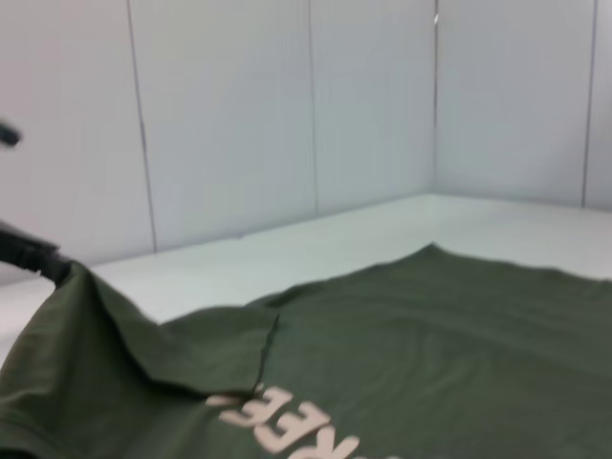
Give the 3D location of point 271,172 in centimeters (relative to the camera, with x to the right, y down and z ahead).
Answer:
(-8.0, -11.7, 113.2)

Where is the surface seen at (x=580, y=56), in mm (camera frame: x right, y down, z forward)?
(530, -345, 1152)

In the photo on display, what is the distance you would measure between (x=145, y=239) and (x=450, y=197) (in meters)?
0.715

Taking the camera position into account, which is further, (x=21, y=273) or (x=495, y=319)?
(x=21, y=273)

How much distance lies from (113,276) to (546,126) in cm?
91.6

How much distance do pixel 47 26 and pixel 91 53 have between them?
0.069 metres

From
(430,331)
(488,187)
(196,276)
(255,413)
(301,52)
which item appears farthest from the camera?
(488,187)

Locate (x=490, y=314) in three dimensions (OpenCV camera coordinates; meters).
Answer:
(0.193, 0.089, 0.630)

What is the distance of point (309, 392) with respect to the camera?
0.499 meters

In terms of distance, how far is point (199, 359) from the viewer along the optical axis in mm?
569

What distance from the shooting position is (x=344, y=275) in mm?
800

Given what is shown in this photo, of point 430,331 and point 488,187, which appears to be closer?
point 430,331

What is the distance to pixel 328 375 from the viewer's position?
52.4cm

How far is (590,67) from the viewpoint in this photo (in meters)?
1.142

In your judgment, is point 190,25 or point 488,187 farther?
point 488,187

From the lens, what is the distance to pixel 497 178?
1334 mm

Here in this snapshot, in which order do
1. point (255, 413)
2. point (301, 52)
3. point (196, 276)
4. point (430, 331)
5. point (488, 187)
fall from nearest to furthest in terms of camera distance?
point (255, 413) → point (430, 331) → point (196, 276) → point (301, 52) → point (488, 187)

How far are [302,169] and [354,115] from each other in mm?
178

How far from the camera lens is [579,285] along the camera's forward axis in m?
0.701

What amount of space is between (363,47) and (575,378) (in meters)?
0.911

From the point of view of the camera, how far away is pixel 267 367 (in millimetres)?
549

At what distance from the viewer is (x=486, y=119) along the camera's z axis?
132.8 cm

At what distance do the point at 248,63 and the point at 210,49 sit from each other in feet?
0.259
